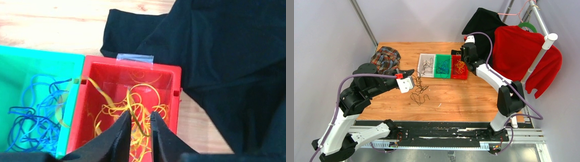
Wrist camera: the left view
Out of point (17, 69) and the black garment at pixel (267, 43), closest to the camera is the black garment at pixel (267, 43).
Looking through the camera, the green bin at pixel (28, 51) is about 0.275 metres away.
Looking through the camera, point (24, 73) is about 0.325 metres away.
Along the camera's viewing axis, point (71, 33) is 0.370 metres out.
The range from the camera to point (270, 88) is 0.296 metres.
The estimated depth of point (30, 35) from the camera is 0.369 metres.
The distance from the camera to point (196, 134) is 0.321 metres.
